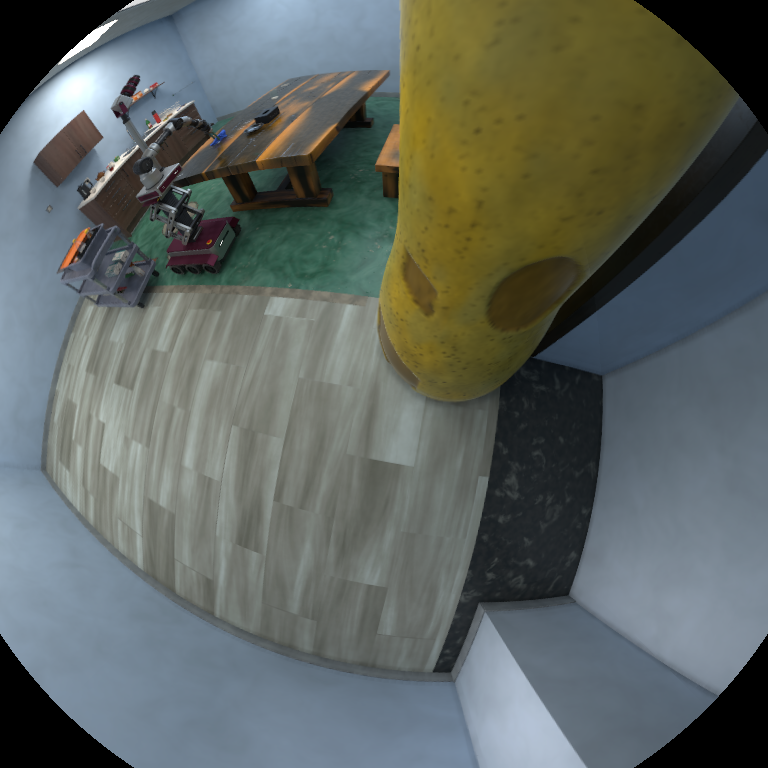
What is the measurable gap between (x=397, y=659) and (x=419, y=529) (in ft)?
3.50

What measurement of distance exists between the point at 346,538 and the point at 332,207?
252.9cm

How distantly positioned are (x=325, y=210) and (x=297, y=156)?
0.80 m

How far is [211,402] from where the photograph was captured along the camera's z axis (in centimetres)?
166.4

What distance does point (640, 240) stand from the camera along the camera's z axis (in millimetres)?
568

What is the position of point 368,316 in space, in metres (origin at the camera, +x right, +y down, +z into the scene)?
(-0.101, -0.442, 1.768)

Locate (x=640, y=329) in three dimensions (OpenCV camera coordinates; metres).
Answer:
(1.320, -0.280, 0.965)

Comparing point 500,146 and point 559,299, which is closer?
point 500,146

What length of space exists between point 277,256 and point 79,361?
9.451ft

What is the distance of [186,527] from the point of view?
1.46 m

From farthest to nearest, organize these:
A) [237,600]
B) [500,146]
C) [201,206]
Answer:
1. [201,206]
2. [237,600]
3. [500,146]

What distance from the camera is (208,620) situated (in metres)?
1.20

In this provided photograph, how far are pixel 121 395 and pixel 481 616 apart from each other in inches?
130.17

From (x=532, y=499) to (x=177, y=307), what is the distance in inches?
121.75

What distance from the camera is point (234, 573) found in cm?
138.3

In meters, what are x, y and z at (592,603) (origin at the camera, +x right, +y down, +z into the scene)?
(1.344, 1.415, 1.002)

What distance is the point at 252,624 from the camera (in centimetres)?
128.1

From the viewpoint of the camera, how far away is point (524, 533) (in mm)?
1413

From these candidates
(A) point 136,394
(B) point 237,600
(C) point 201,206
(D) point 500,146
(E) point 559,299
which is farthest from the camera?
(C) point 201,206

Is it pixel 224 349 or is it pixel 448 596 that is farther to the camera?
pixel 224 349

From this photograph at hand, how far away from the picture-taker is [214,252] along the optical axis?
1.75m

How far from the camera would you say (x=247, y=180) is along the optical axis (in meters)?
1.80

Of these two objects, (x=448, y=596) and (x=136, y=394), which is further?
(x=136, y=394)
